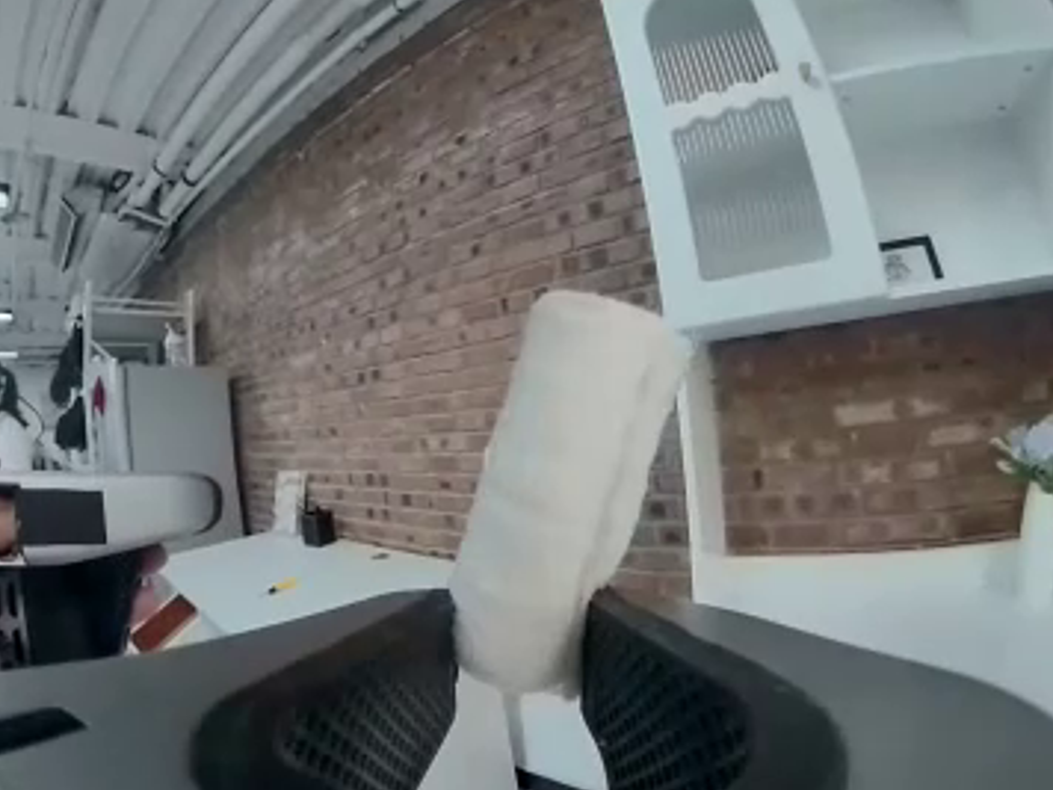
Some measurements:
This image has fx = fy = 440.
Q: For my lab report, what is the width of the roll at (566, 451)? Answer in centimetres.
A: 4.0
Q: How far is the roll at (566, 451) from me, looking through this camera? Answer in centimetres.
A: 9.7
